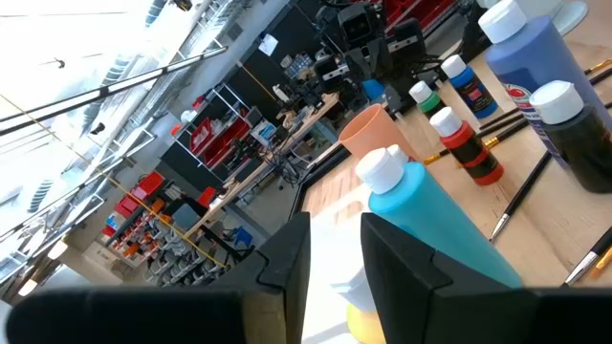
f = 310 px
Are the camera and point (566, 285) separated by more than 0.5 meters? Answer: No.
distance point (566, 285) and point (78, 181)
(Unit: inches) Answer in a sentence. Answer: The distance of point (566, 285) from point (78, 181) is about 216.9 inches.
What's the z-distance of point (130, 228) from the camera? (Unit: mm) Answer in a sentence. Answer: From the viewpoint of this photo, point (130, 228) is 3048 millimeters away.
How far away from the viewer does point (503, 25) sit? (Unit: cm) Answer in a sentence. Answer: Relative to the camera, point (503, 25) sits at a depth of 24.0 centimeters.
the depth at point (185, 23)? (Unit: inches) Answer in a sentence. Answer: The range from the camera to point (185, 23) is 175.3 inches.
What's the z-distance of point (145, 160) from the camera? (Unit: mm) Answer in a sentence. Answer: From the viewpoint of this photo, point (145, 160) is 5150 millimeters away.
